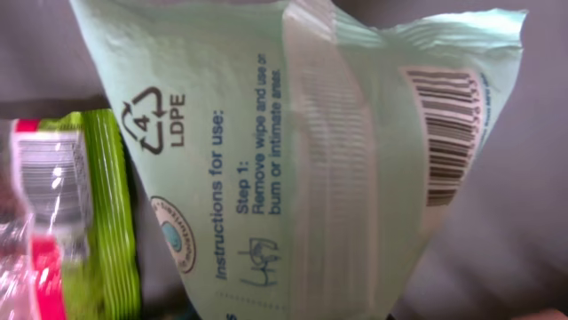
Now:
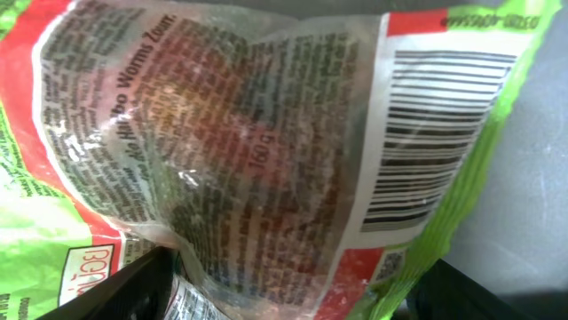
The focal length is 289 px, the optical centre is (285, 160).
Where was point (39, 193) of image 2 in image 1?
out of view
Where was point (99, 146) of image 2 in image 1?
out of view
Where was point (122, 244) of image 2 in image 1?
out of view
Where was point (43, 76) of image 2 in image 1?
out of view
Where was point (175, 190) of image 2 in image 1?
out of view
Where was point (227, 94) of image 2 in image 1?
out of view
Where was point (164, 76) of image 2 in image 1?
out of view
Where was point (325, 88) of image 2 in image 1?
out of view
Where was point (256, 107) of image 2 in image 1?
out of view
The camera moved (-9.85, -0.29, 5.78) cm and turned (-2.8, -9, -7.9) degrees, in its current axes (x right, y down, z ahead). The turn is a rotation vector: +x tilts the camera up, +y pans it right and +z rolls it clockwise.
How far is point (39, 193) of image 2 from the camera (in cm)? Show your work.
Same point in image 1: out of view, so can't triangulate
Depth by eye ≈ 8.6 cm
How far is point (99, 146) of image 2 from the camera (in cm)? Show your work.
Same point in image 1: out of view, so can't triangulate
Depth by eye ≈ 7.0 cm
